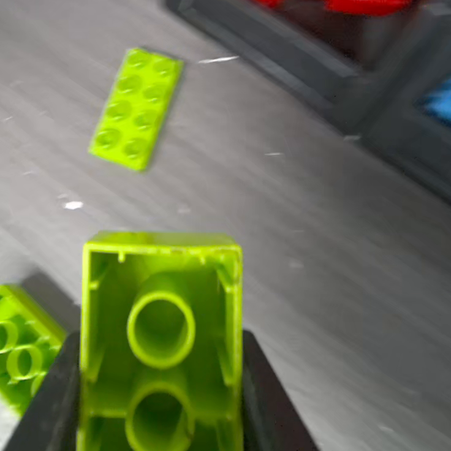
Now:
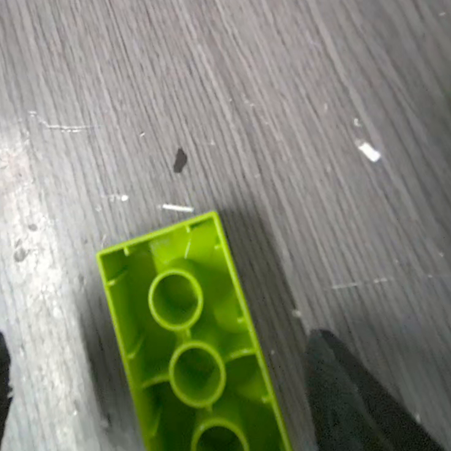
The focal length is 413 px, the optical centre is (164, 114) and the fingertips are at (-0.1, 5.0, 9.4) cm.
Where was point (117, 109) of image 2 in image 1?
out of view
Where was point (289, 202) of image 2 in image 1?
[50, 254]
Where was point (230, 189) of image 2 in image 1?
[20, 267]
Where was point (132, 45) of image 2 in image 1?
out of view
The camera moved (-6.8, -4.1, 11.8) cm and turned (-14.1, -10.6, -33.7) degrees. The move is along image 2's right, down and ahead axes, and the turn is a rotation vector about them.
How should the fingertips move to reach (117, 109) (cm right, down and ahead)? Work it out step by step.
In image 1: out of view, so can't triangulate
Estimated depth ≈ 13.0 cm
Right of the camera = (x − centre x) × depth ÷ focal length = (117 − 164) × 13.0 ÷ 413 = -1.5 cm
Down from the camera = (y − centre y) × depth ÷ focal length = (109 − 114) × 13.0 ÷ 413 = -0.2 cm
From the fingertips = (right, down, depth) − fingertips = (-1.5, -0.2, 13.0) − (-0.1, 5.0, 9.4) = (-1.4, -5.2, 3.6) cm
Between the fingers? no
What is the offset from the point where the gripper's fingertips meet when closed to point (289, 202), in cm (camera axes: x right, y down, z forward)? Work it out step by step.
In image 1: (50, 254)
Lens distortion: small
With the camera's turn undone = (50, 254) rotated by (14.1, 10.6, 33.7) degrees = (102, 91)
Parallax in x = 102 − 289 = -187 px
Pixels from centre = 102 − 164 = -62 px
Depth = (focal length × move right − pixels from centre × move ahead) ÷ parallax = (413 × (-6.8) − (-62) × 11.8) ÷ (-187) = (-2808.4 − (-731.6)) ÷ (-187) = -2076.8 ÷ (-187) = 11.1 cm
Right of the camera ≈ 3.4 cm
Down from the camera ≈ 2.2 cm
From the fingertips = (right, down, depth) − fingertips = (3.4, 2.2, 11.1) − (-0.1, 5.0, 9.4) = (3.5, -2.8, 1.7) cm
Between the fingers? no
